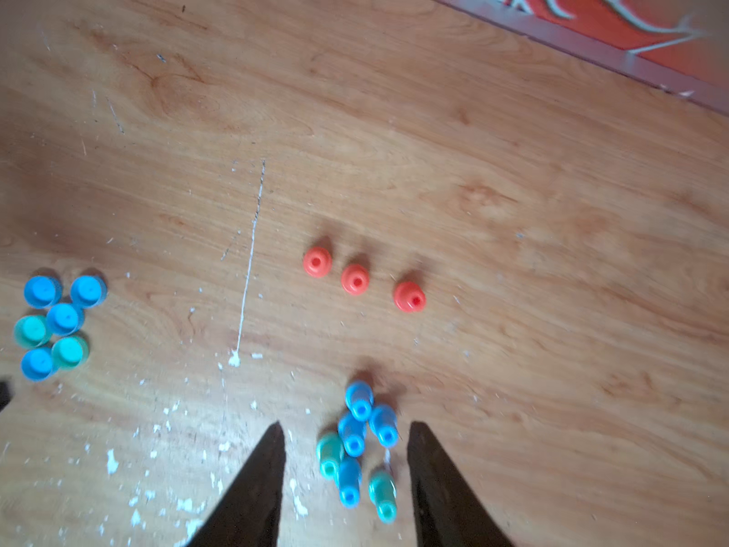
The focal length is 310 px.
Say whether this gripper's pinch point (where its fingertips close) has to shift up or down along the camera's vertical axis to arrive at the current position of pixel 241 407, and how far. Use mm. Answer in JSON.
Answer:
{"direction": "down", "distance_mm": 68}

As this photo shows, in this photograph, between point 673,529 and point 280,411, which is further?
point 673,529

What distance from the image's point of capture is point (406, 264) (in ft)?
0.98

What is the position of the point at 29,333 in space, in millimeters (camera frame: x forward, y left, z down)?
(257, 297, 50)

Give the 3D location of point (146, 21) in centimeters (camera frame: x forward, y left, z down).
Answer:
(26.2, 19.7, -21.2)

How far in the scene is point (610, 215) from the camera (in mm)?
321

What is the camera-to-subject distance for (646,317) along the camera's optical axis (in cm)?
32.9

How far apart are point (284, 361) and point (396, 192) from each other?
18.3 cm

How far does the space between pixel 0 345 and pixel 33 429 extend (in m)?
0.08

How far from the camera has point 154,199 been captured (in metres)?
0.27

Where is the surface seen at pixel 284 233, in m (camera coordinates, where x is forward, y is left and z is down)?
(0.282, 0.075, -0.036)

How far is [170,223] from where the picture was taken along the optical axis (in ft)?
0.89

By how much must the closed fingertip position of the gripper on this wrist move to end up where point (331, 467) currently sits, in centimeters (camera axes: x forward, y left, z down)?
(16.9, 2.4, 10.5)

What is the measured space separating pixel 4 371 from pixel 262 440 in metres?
0.34

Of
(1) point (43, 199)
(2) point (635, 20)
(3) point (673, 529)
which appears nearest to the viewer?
(1) point (43, 199)

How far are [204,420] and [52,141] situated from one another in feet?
0.89

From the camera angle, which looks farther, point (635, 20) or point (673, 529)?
point (673, 529)

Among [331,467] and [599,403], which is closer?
[331,467]

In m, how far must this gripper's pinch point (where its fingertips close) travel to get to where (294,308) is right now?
0.20

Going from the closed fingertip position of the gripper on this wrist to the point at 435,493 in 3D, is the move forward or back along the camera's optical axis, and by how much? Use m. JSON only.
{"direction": "back", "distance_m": 0.023}

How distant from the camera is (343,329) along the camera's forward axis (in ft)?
0.96

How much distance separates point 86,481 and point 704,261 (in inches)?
24.94

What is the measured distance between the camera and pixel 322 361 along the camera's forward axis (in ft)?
0.95

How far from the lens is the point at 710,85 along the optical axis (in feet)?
1.08

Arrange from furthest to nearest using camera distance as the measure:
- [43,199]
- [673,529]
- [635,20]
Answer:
1. [673,529]
2. [635,20]
3. [43,199]

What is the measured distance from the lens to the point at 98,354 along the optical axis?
0.27m

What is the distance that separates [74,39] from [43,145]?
0.09 m
